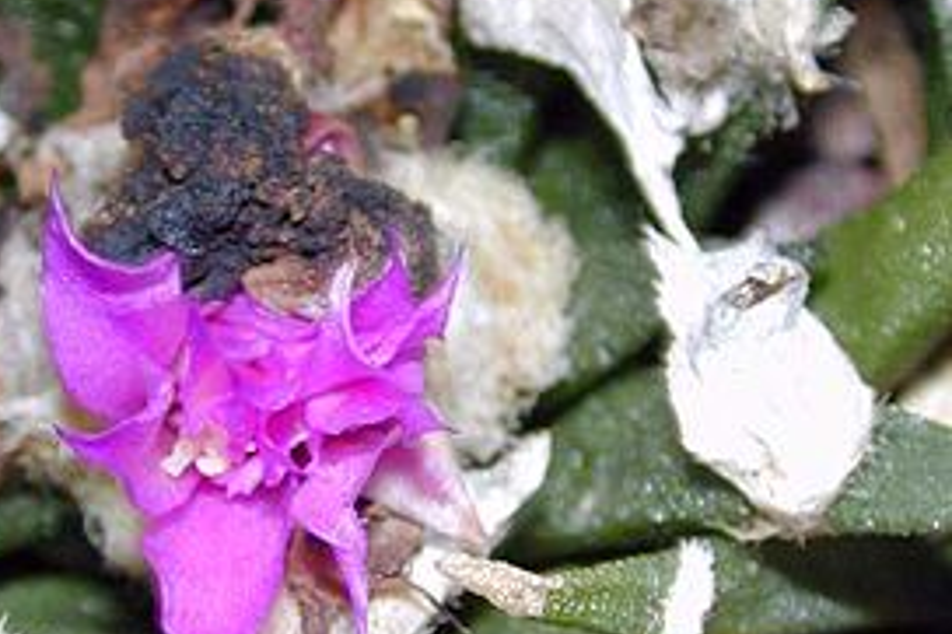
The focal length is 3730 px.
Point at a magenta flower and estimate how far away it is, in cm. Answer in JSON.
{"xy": [246, 436], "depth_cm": 20.8}
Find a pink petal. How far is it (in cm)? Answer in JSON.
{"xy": [211, 593], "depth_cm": 21.0}
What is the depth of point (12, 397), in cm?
23.4
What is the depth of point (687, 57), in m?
0.230
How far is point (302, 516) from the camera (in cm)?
21.0
